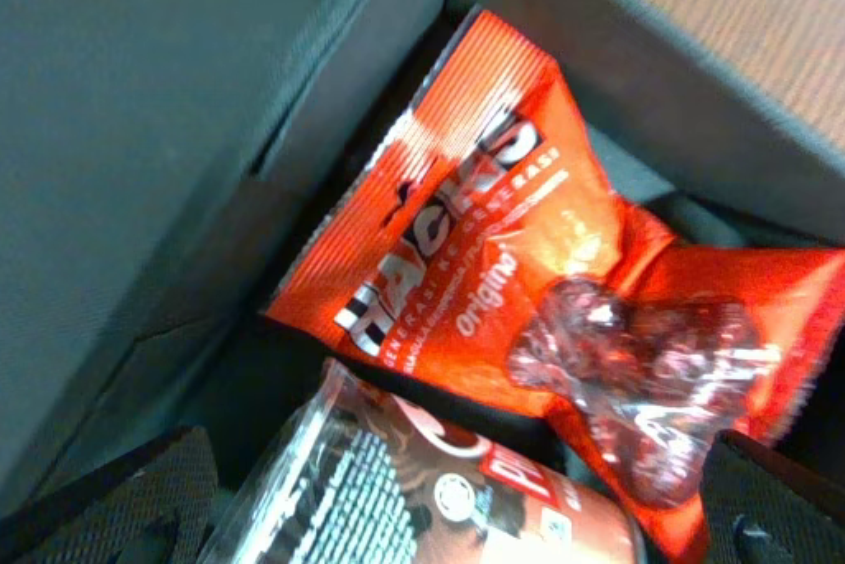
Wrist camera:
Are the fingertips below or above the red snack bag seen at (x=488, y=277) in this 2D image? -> below
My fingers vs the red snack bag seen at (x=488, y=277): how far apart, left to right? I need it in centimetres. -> 1.0 right
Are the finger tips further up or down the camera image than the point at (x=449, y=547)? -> up
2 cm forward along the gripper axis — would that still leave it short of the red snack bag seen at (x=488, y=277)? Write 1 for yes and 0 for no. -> 1
